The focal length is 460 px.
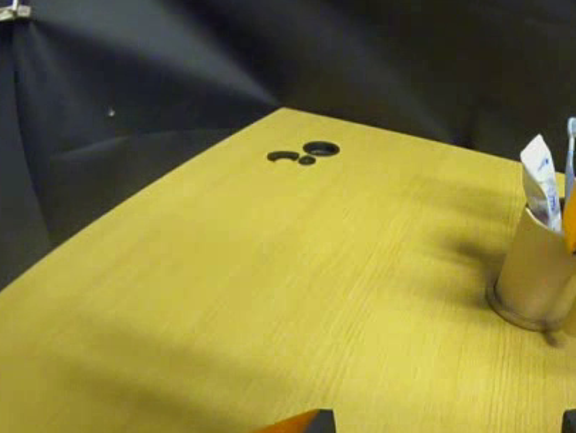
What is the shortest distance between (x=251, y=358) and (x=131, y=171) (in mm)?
516

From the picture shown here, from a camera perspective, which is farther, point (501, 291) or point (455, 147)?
point (455, 147)

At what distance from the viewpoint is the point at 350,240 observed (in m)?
0.44

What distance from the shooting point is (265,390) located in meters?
0.28

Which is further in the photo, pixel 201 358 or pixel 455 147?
pixel 455 147

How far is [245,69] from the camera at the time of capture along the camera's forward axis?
701 millimetres

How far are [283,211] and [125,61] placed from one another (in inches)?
16.61

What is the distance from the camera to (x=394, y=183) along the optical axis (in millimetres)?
558

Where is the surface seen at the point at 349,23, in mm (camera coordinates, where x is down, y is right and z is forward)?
(-312, 68, 600)

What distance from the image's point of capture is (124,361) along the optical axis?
11.80 inches

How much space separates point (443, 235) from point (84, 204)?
1.860 feet

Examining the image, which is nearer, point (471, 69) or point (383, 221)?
point (383, 221)

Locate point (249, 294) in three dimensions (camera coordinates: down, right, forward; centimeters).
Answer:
(7.0, -3.4, 36.8)

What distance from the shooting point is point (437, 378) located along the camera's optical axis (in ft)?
0.93

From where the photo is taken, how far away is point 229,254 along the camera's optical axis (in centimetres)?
41.6

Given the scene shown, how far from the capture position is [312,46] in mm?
643

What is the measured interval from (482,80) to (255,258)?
426mm

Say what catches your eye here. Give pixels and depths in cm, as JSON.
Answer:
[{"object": "white toothpaste tube", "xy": [541, 184], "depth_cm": 29.8}, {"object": "thin round coaster", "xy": [519, 319], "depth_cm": 33.1}, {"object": "wooden table", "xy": [229, 321], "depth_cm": 34.1}]
